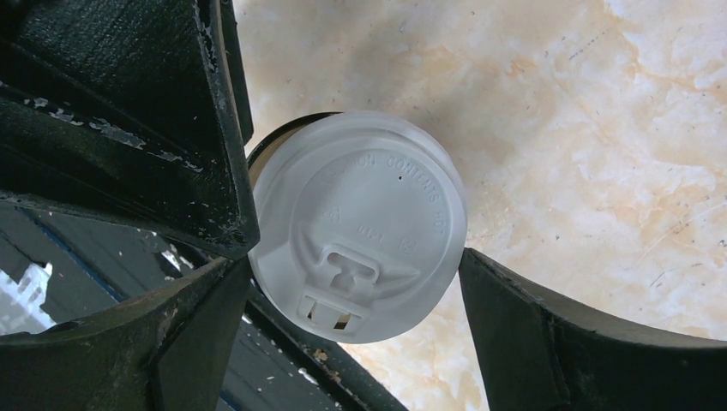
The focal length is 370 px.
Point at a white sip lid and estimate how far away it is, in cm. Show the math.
Location: (359, 188)
Endpoints: (351, 343), (366, 111)
Size in the image = sqrt((366 - 351)**2 + (343 - 111)**2) = 232 px
Physical size ~ 8.5 cm
Depth = focal length * physical size / size in the image = 370 * 8.5 / 232 = 13.6 cm
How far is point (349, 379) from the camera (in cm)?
26.8
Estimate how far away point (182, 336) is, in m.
0.092
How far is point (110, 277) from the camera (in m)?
0.270
